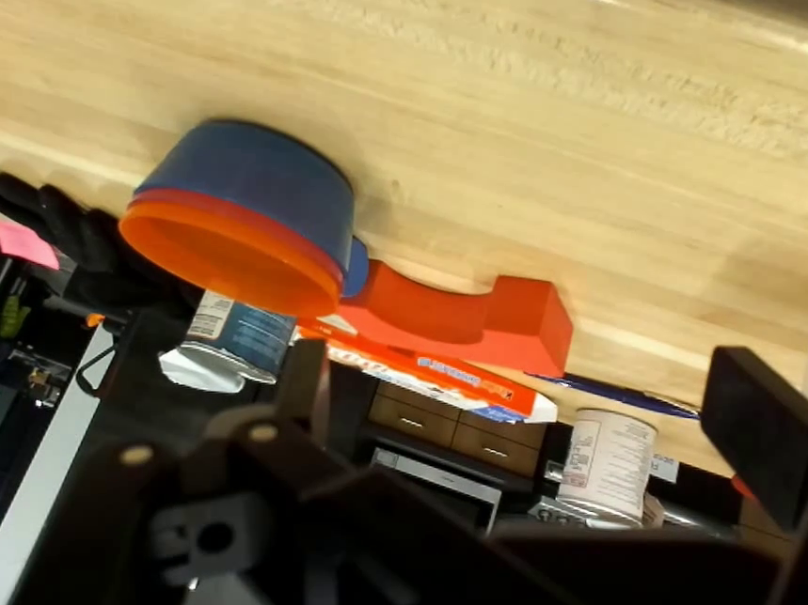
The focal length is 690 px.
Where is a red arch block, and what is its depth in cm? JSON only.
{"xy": [501, 327], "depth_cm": 39.3}
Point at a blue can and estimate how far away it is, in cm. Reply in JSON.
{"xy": [238, 336], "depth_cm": 49.1}
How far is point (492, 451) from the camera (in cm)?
287.7
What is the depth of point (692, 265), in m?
0.318
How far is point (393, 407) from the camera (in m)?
2.870
